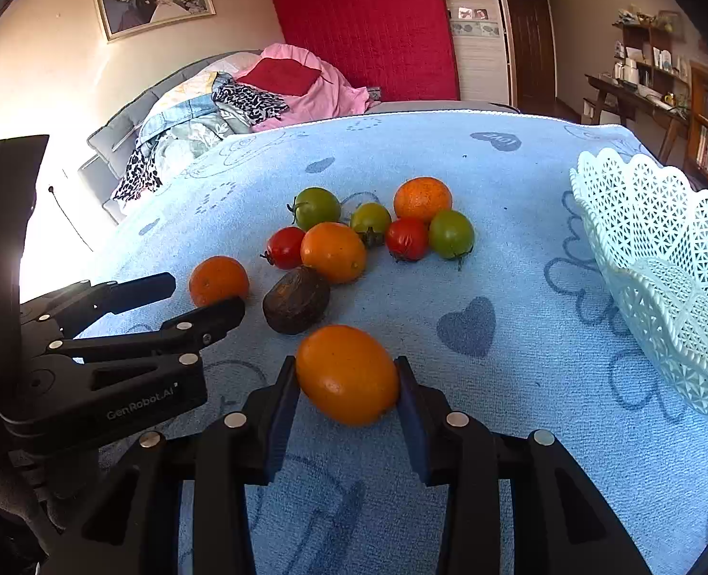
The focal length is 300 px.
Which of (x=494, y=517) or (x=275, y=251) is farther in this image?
(x=275, y=251)

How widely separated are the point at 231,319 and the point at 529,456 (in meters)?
0.14

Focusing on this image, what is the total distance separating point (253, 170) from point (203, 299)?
24.4 cm

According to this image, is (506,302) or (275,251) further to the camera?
(275,251)

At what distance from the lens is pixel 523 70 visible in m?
3.16

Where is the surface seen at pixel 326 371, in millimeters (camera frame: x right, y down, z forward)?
(-9, 29, 100)

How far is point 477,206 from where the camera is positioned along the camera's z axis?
208 mm

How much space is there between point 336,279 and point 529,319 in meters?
0.11

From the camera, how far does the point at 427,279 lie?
0.17 m

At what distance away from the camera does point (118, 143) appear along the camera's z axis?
3.599 feet

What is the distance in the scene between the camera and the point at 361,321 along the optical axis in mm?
158

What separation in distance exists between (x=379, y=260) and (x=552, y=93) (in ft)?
18.41

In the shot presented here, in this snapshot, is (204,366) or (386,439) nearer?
(386,439)

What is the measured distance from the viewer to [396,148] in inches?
12.12

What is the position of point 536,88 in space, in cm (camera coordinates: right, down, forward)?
(303.7, -328.2, 331.4)

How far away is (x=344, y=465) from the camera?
107 mm

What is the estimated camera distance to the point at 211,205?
0.30 metres
